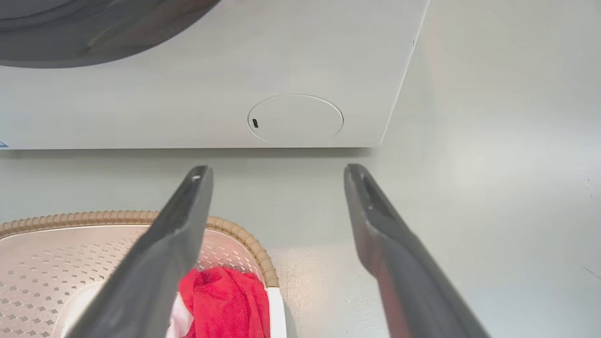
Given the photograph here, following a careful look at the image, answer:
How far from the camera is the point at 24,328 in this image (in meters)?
0.322

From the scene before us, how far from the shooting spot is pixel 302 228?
0.444 meters

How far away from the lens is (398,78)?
0.360 meters

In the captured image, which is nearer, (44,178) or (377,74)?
(377,74)

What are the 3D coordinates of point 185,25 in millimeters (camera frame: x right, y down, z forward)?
(-88, -110, 250)

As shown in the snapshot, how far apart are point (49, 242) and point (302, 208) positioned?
0.949ft

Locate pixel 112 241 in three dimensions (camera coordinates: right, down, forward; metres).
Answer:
(-0.187, 0.072, 0.321)

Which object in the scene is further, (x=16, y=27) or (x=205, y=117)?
(x=205, y=117)

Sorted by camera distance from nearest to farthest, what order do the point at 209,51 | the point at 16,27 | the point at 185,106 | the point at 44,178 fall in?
the point at 16,27 < the point at 209,51 < the point at 185,106 < the point at 44,178

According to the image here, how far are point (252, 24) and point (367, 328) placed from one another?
34.3 centimetres

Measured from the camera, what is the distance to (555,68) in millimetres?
571

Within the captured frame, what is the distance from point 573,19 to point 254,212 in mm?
706

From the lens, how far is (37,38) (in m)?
0.254

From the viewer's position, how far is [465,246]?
42.3cm

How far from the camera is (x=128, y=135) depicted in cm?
44.4

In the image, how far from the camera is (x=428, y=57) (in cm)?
59.6

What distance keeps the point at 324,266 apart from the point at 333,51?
0.835 feet

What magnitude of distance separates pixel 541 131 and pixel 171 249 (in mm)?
585

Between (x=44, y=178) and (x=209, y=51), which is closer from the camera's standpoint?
(x=209, y=51)

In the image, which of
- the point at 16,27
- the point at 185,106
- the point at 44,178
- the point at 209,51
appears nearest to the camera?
the point at 16,27

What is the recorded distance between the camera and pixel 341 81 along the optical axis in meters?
0.361

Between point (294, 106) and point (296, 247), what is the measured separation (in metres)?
0.180

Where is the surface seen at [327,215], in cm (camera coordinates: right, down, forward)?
(3.6, 6.3, 45.2)
